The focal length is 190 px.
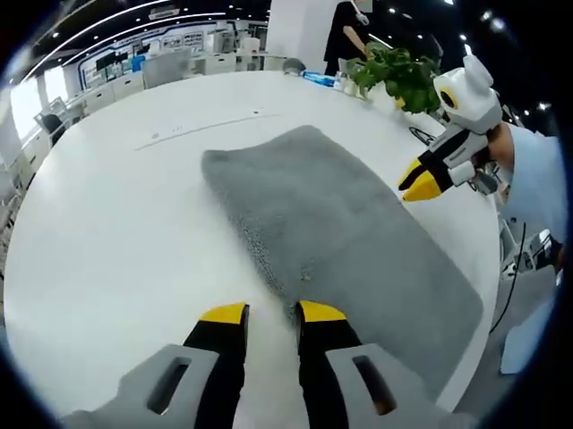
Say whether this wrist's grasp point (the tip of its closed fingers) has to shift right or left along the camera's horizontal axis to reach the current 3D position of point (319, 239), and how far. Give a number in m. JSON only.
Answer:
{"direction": "right", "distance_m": 0.033}

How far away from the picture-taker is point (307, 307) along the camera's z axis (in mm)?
98

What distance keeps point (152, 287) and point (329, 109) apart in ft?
1.682

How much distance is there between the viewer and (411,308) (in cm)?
11.9

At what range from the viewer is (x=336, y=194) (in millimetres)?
184

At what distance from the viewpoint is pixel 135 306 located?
110 millimetres

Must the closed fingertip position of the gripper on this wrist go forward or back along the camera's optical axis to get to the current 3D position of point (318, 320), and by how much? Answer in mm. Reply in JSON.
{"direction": "back", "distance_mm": 40}

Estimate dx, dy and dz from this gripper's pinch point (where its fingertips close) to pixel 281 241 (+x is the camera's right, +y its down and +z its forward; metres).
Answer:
(0.003, -0.033, 0.021)

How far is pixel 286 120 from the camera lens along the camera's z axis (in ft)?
1.101

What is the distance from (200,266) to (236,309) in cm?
6.2

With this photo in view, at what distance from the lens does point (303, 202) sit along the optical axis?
0.549ft

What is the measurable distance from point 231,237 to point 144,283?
3.58 inches

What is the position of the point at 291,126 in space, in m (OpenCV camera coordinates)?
(0.018, -0.168, 0.319)

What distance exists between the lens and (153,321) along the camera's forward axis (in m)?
0.107

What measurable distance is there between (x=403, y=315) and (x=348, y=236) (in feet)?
0.280

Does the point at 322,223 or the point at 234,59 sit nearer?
the point at 322,223

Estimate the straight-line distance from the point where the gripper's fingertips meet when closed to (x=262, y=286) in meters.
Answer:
0.020

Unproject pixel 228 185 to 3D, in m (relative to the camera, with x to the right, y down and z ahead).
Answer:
(-0.049, -0.031, 0.171)

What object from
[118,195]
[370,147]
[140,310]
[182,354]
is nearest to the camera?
[182,354]

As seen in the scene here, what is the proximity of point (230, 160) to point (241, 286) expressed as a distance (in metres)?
0.129

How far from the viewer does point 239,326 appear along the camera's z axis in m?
0.081

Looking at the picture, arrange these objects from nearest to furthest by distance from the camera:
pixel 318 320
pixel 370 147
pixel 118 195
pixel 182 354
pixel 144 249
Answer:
1. pixel 182 354
2. pixel 318 320
3. pixel 144 249
4. pixel 118 195
5. pixel 370 147

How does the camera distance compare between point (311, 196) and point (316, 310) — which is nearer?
point (316, 310)

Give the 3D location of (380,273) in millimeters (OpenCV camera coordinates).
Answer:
(82, 45, 137)

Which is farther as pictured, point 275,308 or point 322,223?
point 322,223

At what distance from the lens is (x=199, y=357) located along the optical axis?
0.169ft

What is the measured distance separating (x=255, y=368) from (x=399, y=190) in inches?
11.15
